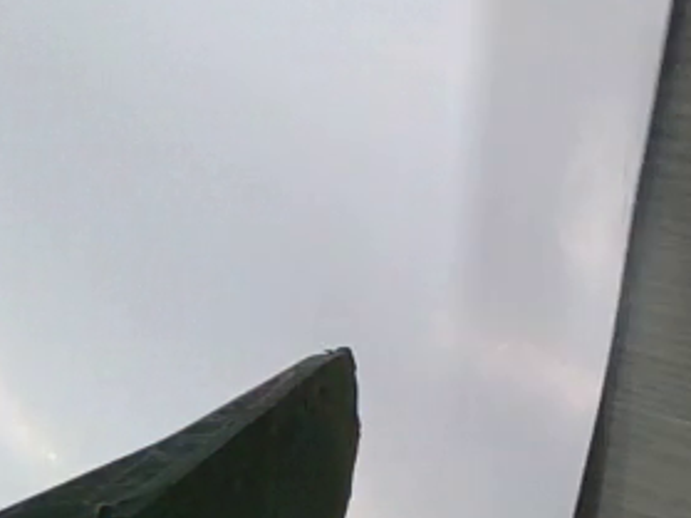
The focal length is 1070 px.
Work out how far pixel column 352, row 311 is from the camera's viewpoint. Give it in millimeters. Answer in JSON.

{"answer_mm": 264}

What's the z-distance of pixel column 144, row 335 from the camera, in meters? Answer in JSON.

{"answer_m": 0.301}

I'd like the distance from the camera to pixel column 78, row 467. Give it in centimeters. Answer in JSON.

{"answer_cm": 31.4}

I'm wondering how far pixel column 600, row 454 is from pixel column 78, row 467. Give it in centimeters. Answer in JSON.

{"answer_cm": 15.0}

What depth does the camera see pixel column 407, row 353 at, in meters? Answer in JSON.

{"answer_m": 0.257}

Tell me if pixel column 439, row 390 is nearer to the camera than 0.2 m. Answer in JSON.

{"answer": false}

